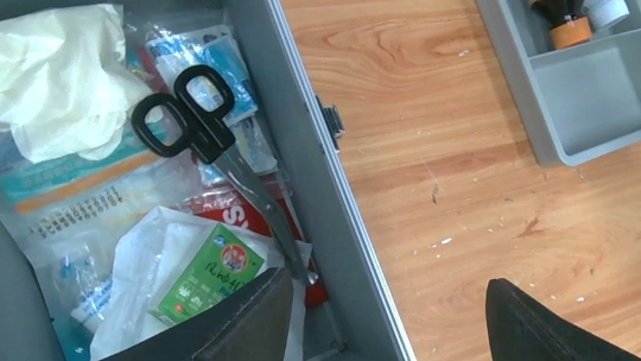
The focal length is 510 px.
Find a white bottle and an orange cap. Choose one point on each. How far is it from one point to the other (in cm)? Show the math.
White bottle: at (604, 5), depth ≈ 42.3 cm
Orange cap: at (573, 32), depth ≈ 39.9 cm
Offset across the image ≈ 4.7 cm
Depth offset = 42.3 − 39.9 = 2.4 cm
Straight-line distance = √(offset across the image² + depth offset²) = √(4.7² + 2.4²) = 5.3 cm
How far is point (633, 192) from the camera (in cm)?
44.6
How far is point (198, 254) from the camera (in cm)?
26.1
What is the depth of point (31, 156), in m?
0.249
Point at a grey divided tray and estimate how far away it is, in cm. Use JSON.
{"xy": [595, 90], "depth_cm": 44.8}
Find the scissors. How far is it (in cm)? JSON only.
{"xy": [207, 138], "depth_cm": 28.9}
